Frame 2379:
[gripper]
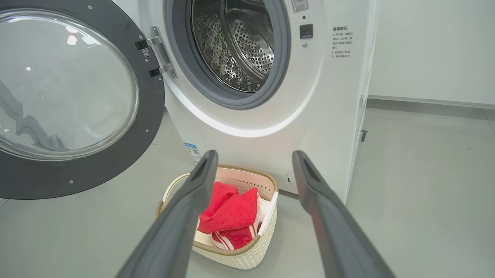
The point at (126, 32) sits 452 mm from the camera.
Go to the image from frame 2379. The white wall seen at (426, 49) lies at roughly 681 mm from the camera.
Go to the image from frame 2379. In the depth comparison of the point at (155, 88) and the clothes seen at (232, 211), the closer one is the clothes seen at (232, 211).
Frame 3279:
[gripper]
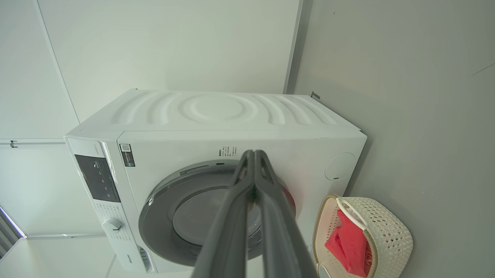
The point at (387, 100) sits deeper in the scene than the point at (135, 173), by 69 mm.
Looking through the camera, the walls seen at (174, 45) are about 873 mm away.
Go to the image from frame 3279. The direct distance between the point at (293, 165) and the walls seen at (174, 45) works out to 746 mm.
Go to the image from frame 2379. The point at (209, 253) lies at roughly 413 mm from the camera.
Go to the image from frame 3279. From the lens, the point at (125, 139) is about 419 mm away.
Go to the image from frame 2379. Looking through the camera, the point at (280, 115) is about 445 mm away.
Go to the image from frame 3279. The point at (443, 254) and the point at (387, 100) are 384 mm apart.
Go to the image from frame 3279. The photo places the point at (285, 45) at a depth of 965 mm.
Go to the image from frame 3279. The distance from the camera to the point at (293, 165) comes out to 539 mm.
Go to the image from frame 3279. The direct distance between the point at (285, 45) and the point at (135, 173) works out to 873 mm.
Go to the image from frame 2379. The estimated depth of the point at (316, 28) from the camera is 322 mm.
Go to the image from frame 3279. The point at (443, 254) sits 356 mm from the camera.
